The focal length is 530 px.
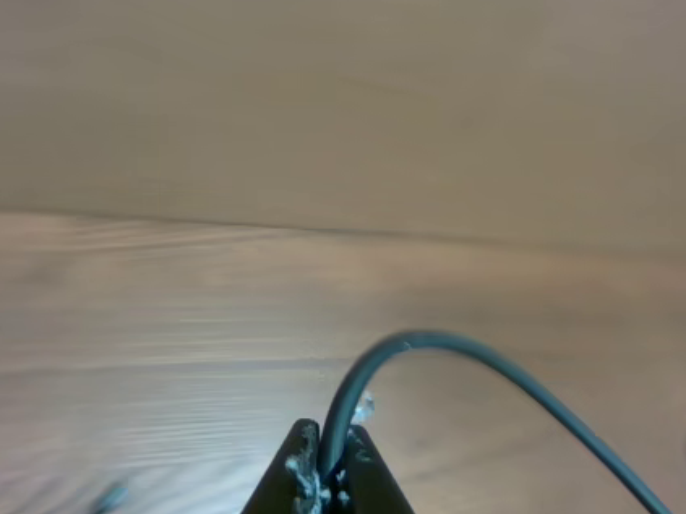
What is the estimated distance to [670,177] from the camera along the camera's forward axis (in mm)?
697

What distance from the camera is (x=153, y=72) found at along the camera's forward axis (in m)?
0.42

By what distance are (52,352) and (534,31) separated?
504 mm

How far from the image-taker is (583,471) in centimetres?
57.0

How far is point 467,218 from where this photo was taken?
68.0cm

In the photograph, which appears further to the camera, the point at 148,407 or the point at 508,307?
the point at 508,307

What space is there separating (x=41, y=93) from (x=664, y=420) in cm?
76.2

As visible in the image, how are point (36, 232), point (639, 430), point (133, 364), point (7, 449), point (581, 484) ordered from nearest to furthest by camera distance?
point (7, 449)
point (133, 364)
point (36, 232)
point (581, 484)
point (639, 430)

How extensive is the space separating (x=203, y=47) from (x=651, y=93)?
1.501ft

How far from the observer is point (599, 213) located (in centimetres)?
73.8

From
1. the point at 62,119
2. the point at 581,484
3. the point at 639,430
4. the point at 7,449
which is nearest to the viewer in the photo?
the point at 7,449

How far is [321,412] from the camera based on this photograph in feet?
1.65

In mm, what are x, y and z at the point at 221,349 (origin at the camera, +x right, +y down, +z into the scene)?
(-117, 89, 506)

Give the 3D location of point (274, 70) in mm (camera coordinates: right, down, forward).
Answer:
(-57, -157, 444)

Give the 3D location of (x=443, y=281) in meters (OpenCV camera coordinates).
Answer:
(0.125, 0.030, 0.660)

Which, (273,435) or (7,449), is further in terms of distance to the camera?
(273,435)

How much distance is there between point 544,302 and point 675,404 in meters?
0.21

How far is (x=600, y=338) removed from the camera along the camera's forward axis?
70.1 centimetres

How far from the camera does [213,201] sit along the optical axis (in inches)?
22.08

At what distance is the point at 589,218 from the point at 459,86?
1.163ft

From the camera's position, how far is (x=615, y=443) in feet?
2.00

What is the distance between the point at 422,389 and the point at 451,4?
36.9 cm

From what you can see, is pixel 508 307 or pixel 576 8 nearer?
pixel 576 8
